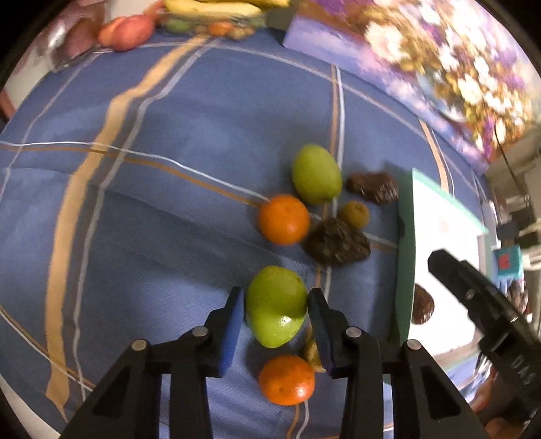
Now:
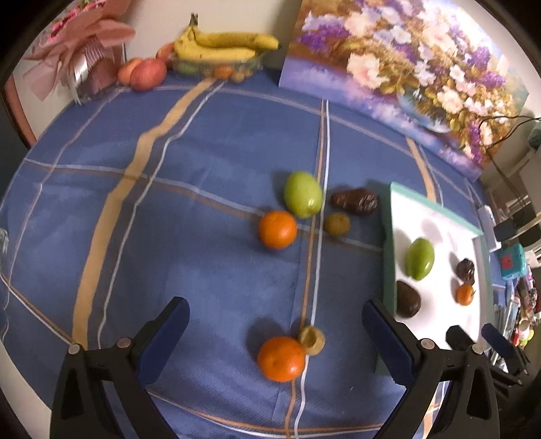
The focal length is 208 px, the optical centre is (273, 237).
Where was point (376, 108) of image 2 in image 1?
[391, 83]
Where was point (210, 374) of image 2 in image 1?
hidden
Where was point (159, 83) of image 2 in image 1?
[144, 41]
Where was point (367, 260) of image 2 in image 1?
[382, 258]
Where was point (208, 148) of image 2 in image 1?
[196, 111]
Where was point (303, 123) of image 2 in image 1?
[312, 88]
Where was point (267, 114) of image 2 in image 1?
[270, 75]
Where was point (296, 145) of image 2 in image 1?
[305, 113]
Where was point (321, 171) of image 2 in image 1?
[335, 147]
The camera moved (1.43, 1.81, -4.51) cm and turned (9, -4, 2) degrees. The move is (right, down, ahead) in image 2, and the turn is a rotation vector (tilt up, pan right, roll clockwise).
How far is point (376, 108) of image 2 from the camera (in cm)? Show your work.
Match in image 1: (391, 83)
Lens distortion: too large to triangulate
Depth by eye ≈ 31.8 cm
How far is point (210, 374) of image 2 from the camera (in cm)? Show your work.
Match in image 1: hidden, so can't triangulate
Depth by eye ≈ 14.2 cm
